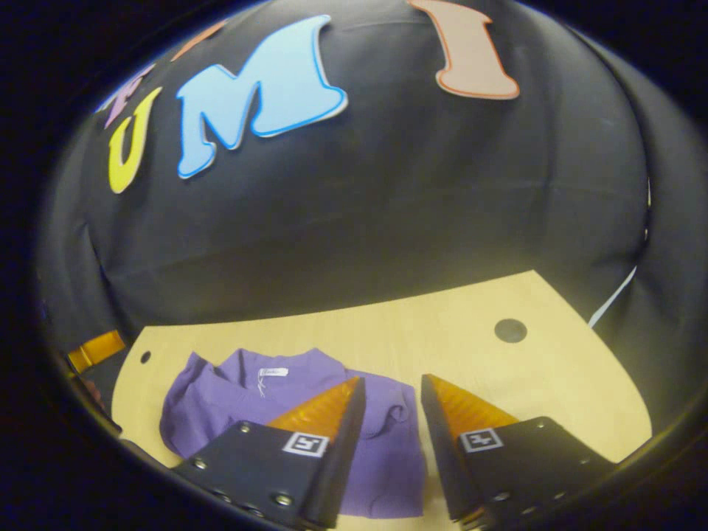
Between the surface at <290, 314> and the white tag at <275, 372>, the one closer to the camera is the white tag at <275, 372>.
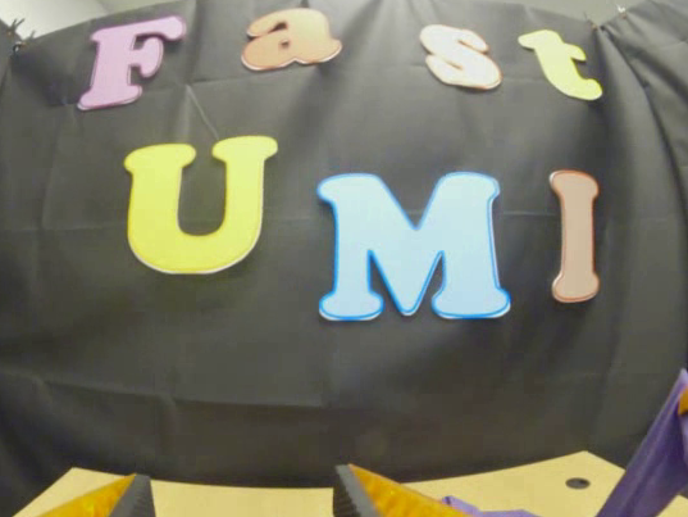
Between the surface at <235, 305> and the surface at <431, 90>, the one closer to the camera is the surface at <235, 305>.
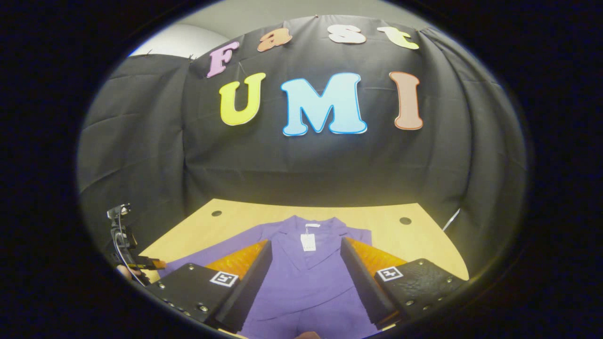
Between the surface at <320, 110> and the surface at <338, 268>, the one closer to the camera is the surface at <338, 268>.
